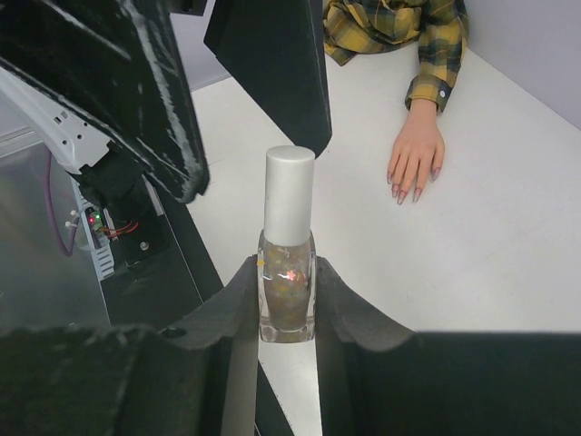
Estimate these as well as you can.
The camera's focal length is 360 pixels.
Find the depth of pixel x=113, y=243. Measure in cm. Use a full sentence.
Pixel x=113, y=243 appears at a camera distance of 56.9 cm.
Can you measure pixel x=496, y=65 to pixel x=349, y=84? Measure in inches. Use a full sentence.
In the real scene, pixel x=496, y=65 and pixel x=349, y=84 are separated by 12.4 in, point to point.
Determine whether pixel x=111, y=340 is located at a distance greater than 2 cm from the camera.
Yes
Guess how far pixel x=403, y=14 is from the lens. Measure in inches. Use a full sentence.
From the lens, pixel x=403, y=14 is about 28.2 in away.
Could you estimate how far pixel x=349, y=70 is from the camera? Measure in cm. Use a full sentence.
The camera is separated from pixel x=349, y=70 by 76.9 cm.
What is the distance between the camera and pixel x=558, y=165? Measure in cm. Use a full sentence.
In camera coordinates, pixel x=558, y=165 has a depth of 61.2 cm.
